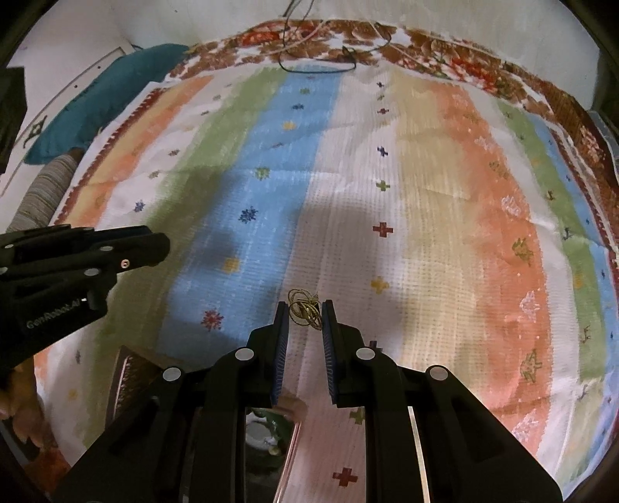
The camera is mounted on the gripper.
real distance point x=173, y=225 to point x=113, y=313 (cm): 13.3
point x=173, y=225 distance to camera (cm): 25.5
farther from lens, point x=113, y=313 or point x=493, y=125: point x=493, y=125
which nearer point x=347, y=82 vs point x=110, y=204: point x=110, y=204
point x=407, y=79 observed depth (cm): 38.3
